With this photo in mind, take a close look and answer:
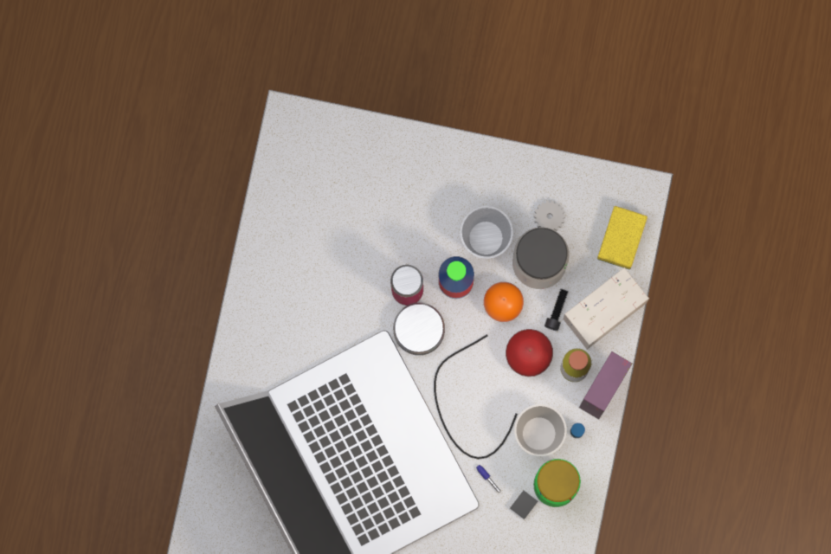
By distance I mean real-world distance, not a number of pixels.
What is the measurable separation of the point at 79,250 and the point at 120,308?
0.448 ft

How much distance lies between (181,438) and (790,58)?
1.36m

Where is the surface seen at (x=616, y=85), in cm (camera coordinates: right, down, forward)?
(38.3, -36.5, 638.7)

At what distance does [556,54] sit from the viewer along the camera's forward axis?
6395 millimetres

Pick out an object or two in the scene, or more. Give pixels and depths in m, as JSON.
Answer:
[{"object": "gear", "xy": [551, 210], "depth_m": 5.531}, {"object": "bottle", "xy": [455, 277], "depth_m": 5.380}]

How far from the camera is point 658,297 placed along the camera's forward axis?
6.34m

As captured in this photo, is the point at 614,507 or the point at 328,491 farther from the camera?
the point at 614,507

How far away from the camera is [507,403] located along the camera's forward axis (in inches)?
216.84

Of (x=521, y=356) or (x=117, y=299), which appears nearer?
(x=521, y=356)

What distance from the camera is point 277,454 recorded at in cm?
540.5

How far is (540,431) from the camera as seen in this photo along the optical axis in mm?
5498

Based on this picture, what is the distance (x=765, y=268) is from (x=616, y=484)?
19.57 inches

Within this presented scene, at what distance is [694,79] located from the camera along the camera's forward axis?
20.958 ft

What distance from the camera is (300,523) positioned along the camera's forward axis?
5.35 metres

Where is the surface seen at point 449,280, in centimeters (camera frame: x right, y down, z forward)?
(5.5, 0.5, 540.3)

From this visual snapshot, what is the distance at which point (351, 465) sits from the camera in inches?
215.92

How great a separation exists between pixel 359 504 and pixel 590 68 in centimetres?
126.8

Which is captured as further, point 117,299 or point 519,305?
point 117,299
